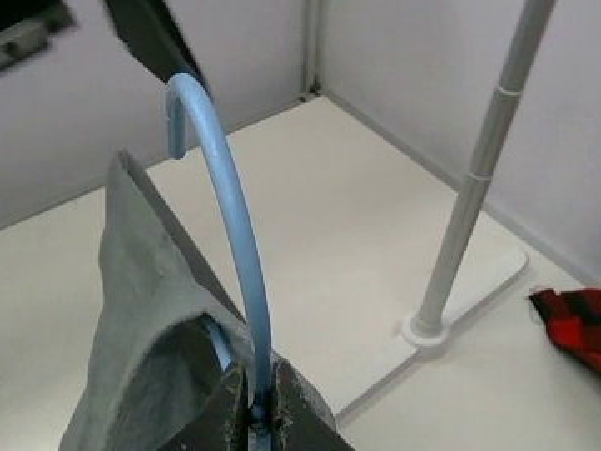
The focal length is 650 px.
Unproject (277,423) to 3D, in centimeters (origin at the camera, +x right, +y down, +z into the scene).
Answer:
(-0.4, 3.2, 10.5)

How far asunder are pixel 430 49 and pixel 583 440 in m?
0.55

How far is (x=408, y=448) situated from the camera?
0.66 meters

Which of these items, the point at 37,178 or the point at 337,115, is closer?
the point at 37,178

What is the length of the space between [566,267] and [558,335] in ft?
0.44

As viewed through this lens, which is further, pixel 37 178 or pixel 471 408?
pixel 37 178

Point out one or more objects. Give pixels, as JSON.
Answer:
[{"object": "shirt", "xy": [135, 361]}]

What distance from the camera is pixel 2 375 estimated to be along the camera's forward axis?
0.70 metres

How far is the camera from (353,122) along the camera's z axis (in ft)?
3.51

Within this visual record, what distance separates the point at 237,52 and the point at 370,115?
0.23m

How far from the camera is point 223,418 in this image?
0.10 m

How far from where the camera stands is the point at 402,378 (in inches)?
28.15

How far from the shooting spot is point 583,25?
73.9 cm

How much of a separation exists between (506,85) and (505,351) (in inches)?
14.11

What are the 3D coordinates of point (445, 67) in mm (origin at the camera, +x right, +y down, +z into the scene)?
(197, -215, 921)

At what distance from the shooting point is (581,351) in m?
0.73

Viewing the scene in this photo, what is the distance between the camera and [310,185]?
0.95 m

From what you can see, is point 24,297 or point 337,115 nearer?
point 24,297
